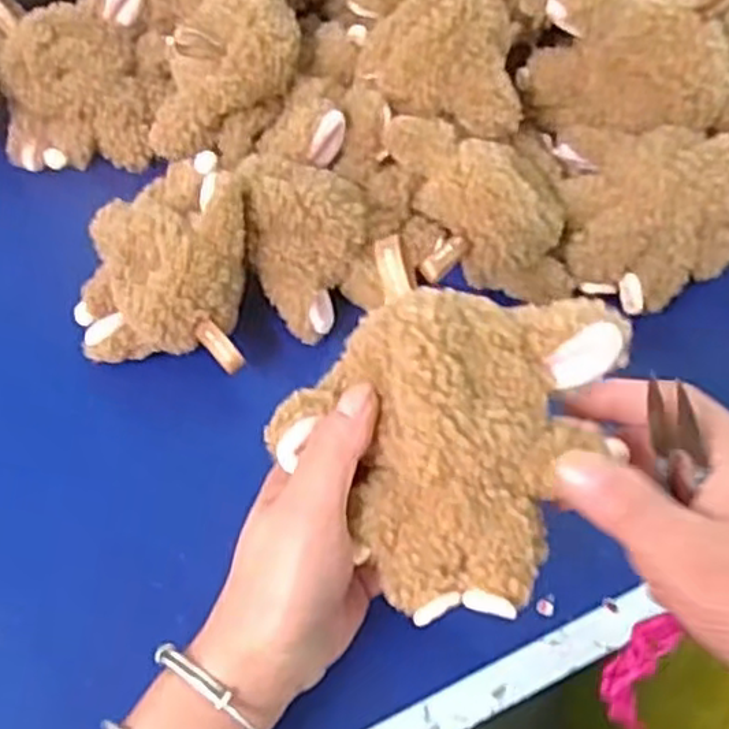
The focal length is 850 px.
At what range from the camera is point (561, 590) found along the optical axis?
1.320ft

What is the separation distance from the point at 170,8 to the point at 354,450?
1.196 ft

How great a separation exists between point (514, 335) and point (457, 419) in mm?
41

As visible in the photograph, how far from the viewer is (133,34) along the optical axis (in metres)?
0.558

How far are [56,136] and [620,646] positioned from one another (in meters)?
0.450

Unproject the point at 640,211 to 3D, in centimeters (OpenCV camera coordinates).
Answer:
(14.0, -7.4, 46.1)

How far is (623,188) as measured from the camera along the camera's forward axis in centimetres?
46.9

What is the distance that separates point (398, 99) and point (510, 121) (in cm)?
6.2

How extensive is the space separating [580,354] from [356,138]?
22.2 cm

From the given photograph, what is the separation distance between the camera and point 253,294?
0.483m

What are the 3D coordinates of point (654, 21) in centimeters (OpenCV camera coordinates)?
(14.3, -16.8, 46.8)

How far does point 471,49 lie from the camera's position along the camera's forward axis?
0.482 m

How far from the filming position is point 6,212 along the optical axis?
21.63 inches

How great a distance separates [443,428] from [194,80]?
28.5 centimetres

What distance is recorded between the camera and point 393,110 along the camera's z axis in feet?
1.630

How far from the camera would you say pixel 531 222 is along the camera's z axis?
0.453m

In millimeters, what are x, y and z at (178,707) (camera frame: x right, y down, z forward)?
(-71, 131, 301)

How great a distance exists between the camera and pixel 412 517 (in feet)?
1.067
